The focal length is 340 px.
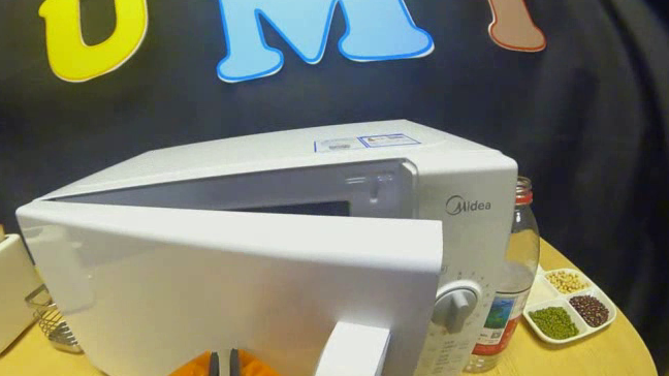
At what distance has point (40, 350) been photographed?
27.7 cm

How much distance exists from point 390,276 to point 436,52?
1.647ft

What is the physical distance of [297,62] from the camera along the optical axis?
1.664 ft

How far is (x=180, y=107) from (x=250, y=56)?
161 mm

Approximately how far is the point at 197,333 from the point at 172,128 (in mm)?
495

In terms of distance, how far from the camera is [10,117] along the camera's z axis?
1.631 feet

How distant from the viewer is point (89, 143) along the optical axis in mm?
537

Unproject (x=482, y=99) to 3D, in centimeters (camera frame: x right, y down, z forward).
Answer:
(25.8, -16.9, 51.4)

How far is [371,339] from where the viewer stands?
111mm

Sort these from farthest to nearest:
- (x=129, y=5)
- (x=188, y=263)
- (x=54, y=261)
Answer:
(x=129, y=5) → (x=54, y=261) → (x=188, y=263)

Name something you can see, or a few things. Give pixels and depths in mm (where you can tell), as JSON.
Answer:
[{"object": "glass container", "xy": [58, 322]}, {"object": "white microwave", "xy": [385, 188], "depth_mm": 202}, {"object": "clear bottle", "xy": [516, 270]}, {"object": "white handle", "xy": [351, 374], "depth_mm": 100}]

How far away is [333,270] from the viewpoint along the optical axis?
11.3 cm

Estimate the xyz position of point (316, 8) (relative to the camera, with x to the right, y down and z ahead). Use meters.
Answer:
(-0.004, -0.330, 0.477)

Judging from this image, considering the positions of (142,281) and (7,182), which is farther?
(7,182)

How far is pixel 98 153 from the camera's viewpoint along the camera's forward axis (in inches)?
21.43

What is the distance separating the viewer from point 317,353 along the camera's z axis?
126mm

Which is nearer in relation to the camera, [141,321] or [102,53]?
[141,321]

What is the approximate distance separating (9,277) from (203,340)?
0.46 metres
